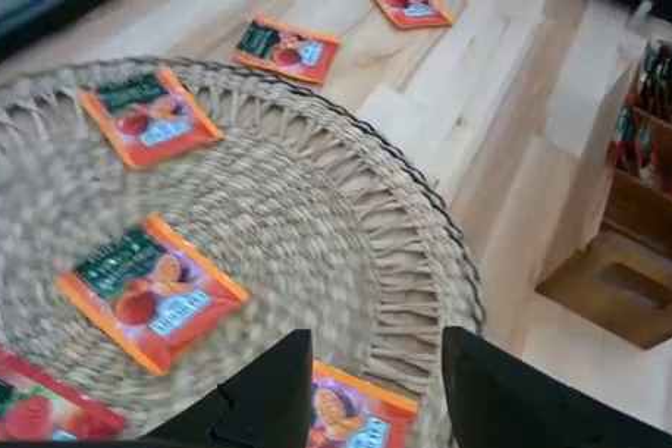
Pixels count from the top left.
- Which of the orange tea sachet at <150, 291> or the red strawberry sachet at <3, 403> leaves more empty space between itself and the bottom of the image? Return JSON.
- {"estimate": "the orange tea sachet"}
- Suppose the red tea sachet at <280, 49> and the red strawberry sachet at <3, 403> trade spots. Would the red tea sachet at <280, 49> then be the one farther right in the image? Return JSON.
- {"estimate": "no"}
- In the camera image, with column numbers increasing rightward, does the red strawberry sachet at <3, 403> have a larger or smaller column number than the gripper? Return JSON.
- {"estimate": "smaller"}
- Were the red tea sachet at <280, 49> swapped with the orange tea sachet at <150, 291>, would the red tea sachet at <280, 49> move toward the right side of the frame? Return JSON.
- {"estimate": "no"}
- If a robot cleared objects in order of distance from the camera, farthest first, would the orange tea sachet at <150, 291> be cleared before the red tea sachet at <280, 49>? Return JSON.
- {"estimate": "no"}
